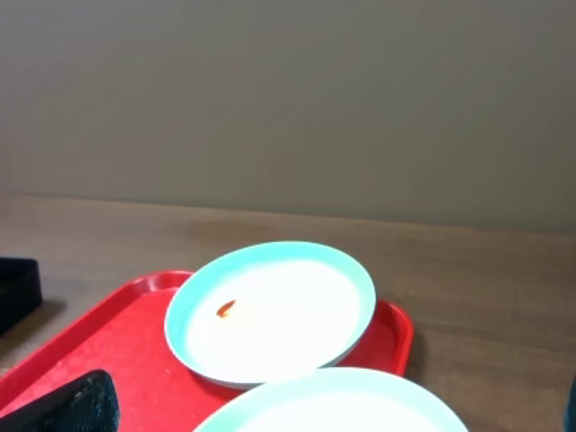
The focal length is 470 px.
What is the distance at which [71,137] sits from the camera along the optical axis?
76.8cm

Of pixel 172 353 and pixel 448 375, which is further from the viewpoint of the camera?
pixel 172 353

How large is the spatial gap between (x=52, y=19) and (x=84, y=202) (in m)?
0.273

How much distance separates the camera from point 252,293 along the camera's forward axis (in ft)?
1.510

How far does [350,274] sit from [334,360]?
110 mm

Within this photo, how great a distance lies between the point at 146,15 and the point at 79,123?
211 mm

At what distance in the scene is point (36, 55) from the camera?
2.386 feet

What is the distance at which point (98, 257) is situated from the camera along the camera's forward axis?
1.971 feet

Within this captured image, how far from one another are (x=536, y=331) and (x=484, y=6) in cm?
34.7

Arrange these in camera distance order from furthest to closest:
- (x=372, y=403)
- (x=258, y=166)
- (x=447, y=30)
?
(x=258, y=166) > (x=447, y=30) > (x=372, y=403)

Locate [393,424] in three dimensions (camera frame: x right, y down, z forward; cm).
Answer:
(6.7, 13.1, 28.5)

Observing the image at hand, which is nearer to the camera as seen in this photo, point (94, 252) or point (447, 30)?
point (447, 30)

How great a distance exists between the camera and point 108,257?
0.598 m

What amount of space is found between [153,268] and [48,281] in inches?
4.44

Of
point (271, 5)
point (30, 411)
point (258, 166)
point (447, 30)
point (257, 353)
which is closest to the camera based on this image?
point (30, 411)

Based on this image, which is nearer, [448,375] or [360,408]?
[360,408]

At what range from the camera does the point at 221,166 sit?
2.275 feet

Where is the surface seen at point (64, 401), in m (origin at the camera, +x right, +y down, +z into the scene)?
(-0.037, 0.031, 0.082)

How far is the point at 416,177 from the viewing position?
0.595 meters

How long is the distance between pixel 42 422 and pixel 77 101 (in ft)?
2.434

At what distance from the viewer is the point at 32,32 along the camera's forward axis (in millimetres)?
713

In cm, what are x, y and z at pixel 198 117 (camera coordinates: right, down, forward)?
(-12.3, -13.8, 67.3)

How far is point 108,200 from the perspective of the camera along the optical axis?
2.603 feet
